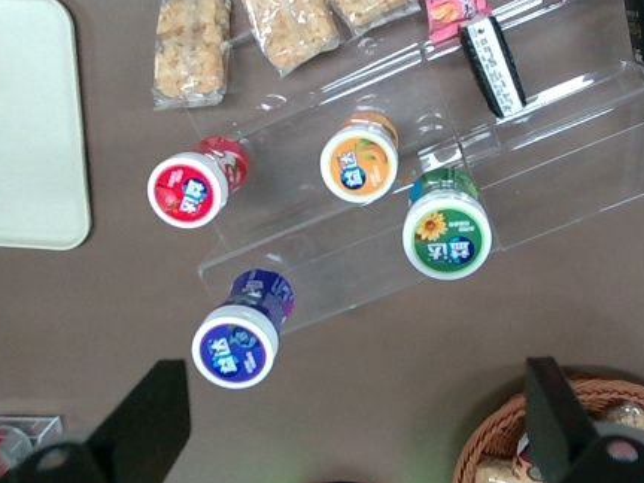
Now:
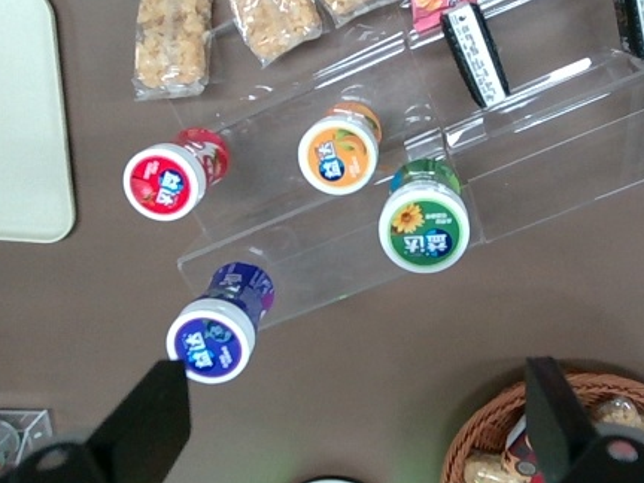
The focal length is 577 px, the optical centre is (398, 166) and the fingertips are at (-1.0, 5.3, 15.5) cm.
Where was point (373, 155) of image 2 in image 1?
[394, 164]
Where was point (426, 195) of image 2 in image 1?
[449, 203]
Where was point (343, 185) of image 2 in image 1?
[364, 194]
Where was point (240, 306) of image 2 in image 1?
[264, 312]
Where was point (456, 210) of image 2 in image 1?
[479, 218]
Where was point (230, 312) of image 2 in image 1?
[254, 318]
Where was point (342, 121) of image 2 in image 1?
[363, 131]
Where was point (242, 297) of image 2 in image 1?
[264, 303]
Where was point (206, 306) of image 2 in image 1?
[231, 312]
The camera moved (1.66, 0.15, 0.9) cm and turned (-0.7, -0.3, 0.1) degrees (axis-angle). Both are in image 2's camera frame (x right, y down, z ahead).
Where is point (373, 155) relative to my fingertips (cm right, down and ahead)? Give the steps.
Same point in image 1: (394, 164)
Lens distortion: small
Corrected for the turn = (394, 164) rotated by (0.7, 0.3, -0.1) degrees = (397, 157)
Disparity in x = 397 − 373 = 24 px
Pixels from centre = 397 − 398 = -1 px
Depth = (focal length × move right − pixels from centre × move ahead) / disparity = (577 × 1.66 − (-1) × 0.9) / 24 = (957.82 − (-0.9)) / 24 = 958.72 / 24 = 39.9 cm
Right of the camera = (x − centre x) × depth / focal length = (373 − 398) × 39.9 / 577 = -1.7 cm
Down from the camera = (y − centre y) × depth / focal length = (155 − 166) × 39.9 / 577 = -0.8 cm
From the fingertips = (right, down, depth) − fingertips = (-1.7, -0.8, 39.9) − (-1.0, 5.3, 15.5) = (-0.7, -6.1, 24.4) cm
If I closed now, would that point be between the fingertips? no
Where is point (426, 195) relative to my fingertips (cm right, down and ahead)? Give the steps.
Same point in image 1: (449, 203)
Lens distortion: small
Corrected for the turn = (449, 203) rotated by (0.7, 0.3, -0.1) degrees = (452, 196)
Disparity in x = 452 − 426 = 26 px
Pixels from centre = 452 − 398 = 54 px
Depth = (focal length × move right − pixels from centre × move ahead) / disparity = (577 × 1.66 − 54 × 0.9) / 26 = (957.82 − 48.6) / 26 = 909.22 / 26 = 35.0 cm
Right of the camera = (x − centre x) × depth / focal length = (426 − 398) × 35.0 / 577 = 1.7 cm
Down from the camera = (y − centre y) × depth / focal length = (195 − 166) × 35.0 / 577 = 1.8 cm
From the fingertips = (right, down, depth) − fingertips = (1.7, 1.8, 35.0) − (-1.0, 5.3, 15.5) = (2.7, -3.5, 19.5) cm
If I closed now, would that point be between the fingertips? no
